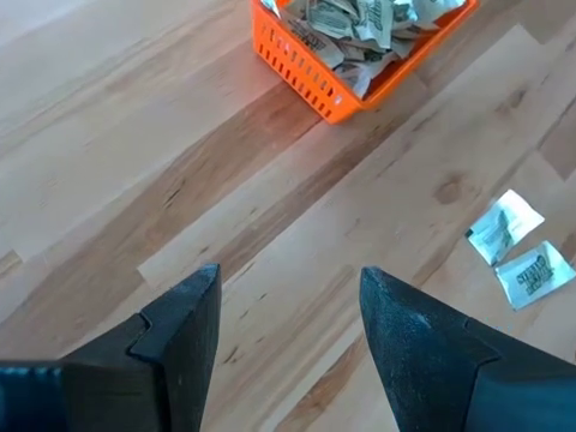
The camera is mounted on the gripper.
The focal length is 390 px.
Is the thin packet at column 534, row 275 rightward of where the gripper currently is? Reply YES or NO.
YES.
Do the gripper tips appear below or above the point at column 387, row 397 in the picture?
Above.
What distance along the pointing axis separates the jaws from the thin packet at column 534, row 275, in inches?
Approximately 7.0 in.
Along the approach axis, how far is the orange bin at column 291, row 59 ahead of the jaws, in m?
Approximately 0.197 m.
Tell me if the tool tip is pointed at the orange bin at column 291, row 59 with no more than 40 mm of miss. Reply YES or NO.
NO.
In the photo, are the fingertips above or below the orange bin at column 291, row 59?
Below.
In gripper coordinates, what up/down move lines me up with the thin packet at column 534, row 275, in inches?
Down: 3.6 in.
